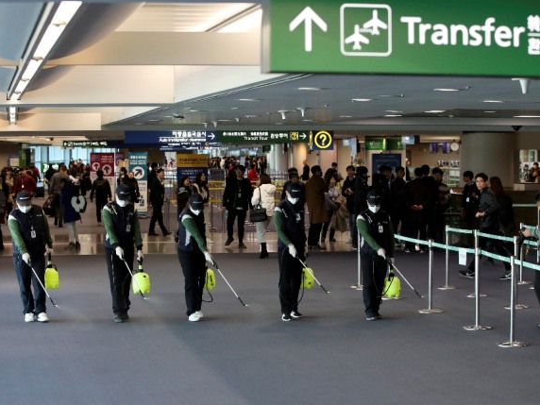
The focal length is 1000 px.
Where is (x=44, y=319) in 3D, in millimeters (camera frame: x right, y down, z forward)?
(-2999, 1559, 13210)

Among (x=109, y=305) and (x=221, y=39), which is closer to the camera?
(x=221, y=39)

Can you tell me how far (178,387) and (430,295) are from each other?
5791 millimetres

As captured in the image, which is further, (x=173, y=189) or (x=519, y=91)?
(x=173, y=189)

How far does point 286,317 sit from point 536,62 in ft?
25.1

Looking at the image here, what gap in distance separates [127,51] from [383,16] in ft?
21.9

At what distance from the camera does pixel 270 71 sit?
5.77m

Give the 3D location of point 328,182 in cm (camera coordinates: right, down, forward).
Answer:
(143, -49, 2464)

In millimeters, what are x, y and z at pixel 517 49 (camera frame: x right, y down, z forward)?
(1522, -939, 6139)

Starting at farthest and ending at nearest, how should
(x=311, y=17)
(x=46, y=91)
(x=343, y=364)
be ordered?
(x=46, y=91)
(x=343, y=364)
(x=311, y=17)

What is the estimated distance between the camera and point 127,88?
1593 centimetres

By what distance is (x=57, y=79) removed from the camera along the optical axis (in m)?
15.7

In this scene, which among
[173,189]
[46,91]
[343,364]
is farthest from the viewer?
[173,189]

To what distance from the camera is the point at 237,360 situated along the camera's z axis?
10823 millimetres

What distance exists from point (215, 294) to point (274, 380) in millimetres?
6093

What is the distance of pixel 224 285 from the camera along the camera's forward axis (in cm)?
1682

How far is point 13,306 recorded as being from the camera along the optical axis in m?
14.7

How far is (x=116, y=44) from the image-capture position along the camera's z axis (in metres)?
12.0

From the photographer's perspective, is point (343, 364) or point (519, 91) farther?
point (519, 91)

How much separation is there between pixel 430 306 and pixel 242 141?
13693 millimetres

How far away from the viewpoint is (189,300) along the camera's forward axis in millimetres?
13335

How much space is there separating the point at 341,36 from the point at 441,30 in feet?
2.06

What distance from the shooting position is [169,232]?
27.6m
